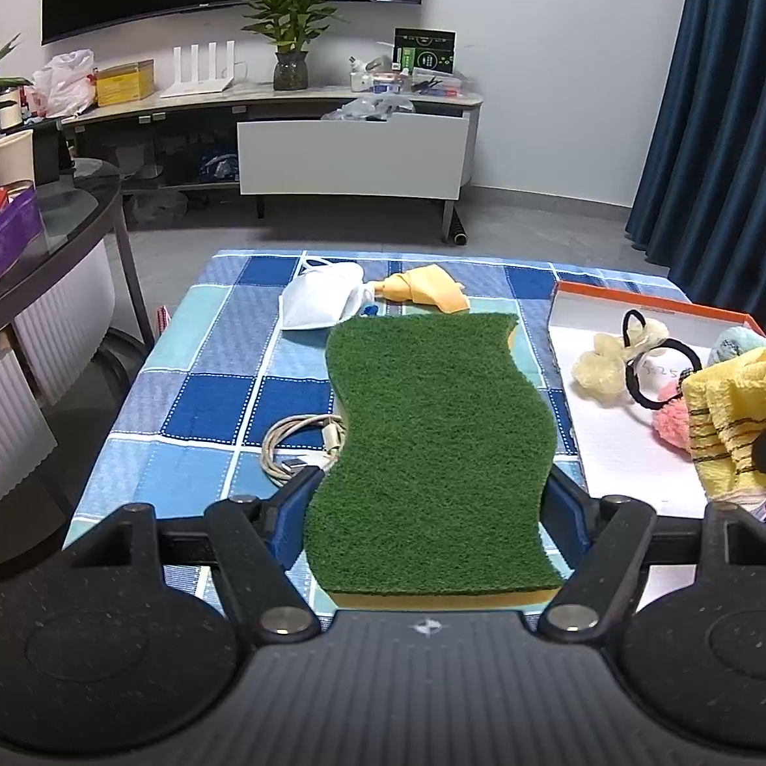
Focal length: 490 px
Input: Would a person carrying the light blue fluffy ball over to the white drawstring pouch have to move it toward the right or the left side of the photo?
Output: left
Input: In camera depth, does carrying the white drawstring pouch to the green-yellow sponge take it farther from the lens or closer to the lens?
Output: closer
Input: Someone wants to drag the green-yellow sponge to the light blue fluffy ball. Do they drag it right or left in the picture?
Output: right
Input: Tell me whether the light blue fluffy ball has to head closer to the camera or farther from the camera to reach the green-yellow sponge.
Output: closer
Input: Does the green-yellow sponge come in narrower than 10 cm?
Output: yes
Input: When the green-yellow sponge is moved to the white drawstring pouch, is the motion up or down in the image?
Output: up
